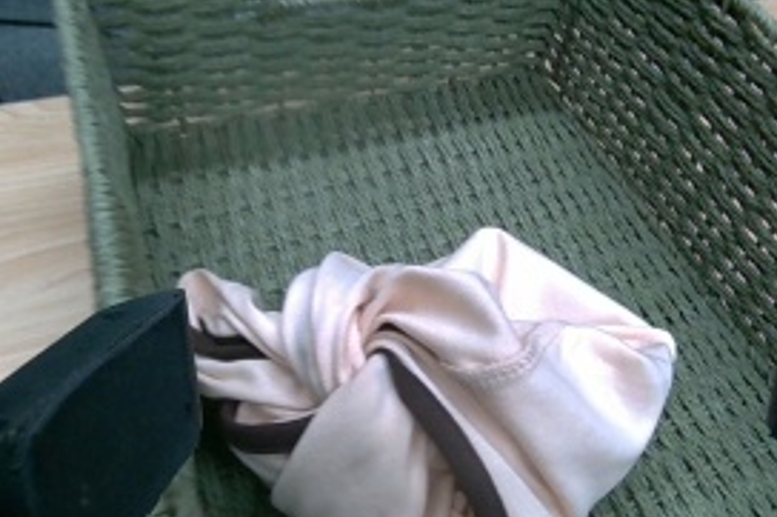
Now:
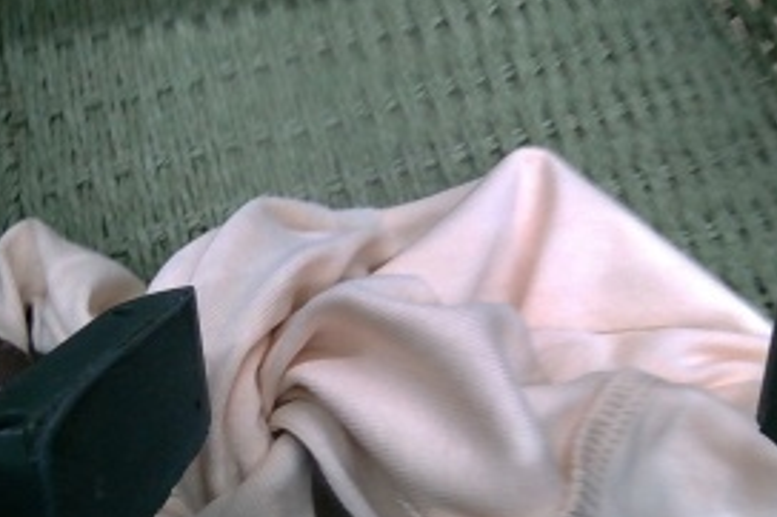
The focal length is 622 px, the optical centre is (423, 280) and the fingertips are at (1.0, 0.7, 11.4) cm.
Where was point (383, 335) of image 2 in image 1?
[427, 290]
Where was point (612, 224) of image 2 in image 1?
[545, 269]
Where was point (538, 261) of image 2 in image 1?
[502, 287]
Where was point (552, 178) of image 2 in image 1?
[504, 243]
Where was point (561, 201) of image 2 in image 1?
[511, 256]
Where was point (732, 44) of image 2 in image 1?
[611, 170]
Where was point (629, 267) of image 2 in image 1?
[558, 293]
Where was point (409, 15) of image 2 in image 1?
[401, 159]
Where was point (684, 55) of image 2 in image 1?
[581, 178]
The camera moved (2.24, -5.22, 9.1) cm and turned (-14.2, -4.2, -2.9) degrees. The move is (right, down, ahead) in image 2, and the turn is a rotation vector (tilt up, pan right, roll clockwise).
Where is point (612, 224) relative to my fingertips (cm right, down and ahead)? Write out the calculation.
Same point in image 1: (545, 269)
Lens distortion: small
With the camera's turn undone = (545, 269) rotated by (14.2, 4.2, 2.9) degrees = (603, 117)
Disparity in y = 117 - 224 = -107 px
Pixels from centre = 117 - 280 = -163 px
Depth = (focal length * move down - pixels from centre * move ahead) / disparity = (622 * (-5.22) - (-163) * 9.1) / (-107) = (-3246.84 - (-1483.3)) / (-107) = -1763.54 / (-107) = 16.5 cm
Right of the camera = (x - centre x) * depth / focal length = (612 - 423) * 16.5 / 622 = 5.0 cm
Down from the camera = (y - centre y) * depth / focal length = (224 - 280) * 16.5 / 622 = -1.5 cm
From the fingertips = (right, down, depth) - fingertips = (5.0, -1.5, 16.5) - (1.0, 0.7, 11.4) = (4.0, -2.2, 5.1) cm
Is that point where the fingertips would close? no
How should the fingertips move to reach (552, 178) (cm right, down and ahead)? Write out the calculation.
Same point in image 1: (504, 243)
Lens distortion: small
With the camera's turn undone = (504, 243) rotated by (14.2, 4.2, 2.9) degrees = (562, 87)
Disparity in y = 87 - 178 = -91 px
Pixels from centre = 87 - 280 = -193 px
Depth = (focal length * move down - pixels from centre * move ahead) / disparity = (622 * (-5.22) - (-193) * 9.1) / (-91) = (-3246.84 - (-1756.3)) / (-91) = -1490.54 / (-91) = 16.4 cm
Right of the camera = (x - centre x) * depth / focal length = (552 - 423) * 16.4 / 622 = 3.4 cm
Down from the camera = (y - centre y) * depth / focal length = (178 - 280) * 16.4 / 622 = -2.7 cm
From the fingertips = (right, down, depth) - fingertips = (3.4, -2.7, 16.4) - (1.0, 0.7, 11.4) = (2.4, -3.4, 5.0) cm
Is that point where the fingertips would close? no
